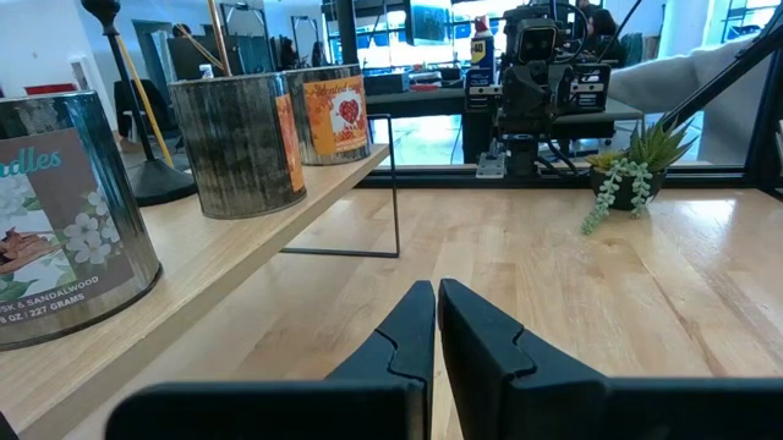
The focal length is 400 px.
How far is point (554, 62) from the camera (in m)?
0.538
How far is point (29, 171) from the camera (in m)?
0.138
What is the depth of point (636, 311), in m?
0.370
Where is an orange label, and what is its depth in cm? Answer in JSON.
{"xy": [335, 95], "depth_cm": 36.0}
